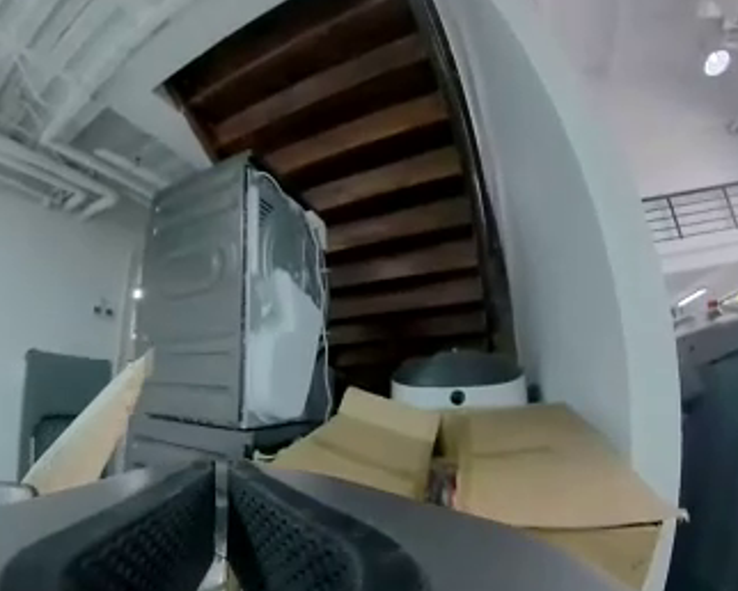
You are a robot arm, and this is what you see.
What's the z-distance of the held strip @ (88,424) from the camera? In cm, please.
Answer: 15.4 centimetres
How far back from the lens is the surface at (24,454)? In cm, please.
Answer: 119.7 centimetres
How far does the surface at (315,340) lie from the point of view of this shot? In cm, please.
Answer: 113.4 centimetres
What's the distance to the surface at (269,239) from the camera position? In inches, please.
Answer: 40.1 inches
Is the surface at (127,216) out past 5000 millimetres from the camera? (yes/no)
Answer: no
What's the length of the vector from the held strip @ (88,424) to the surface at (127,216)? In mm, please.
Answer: 2895 millimetres
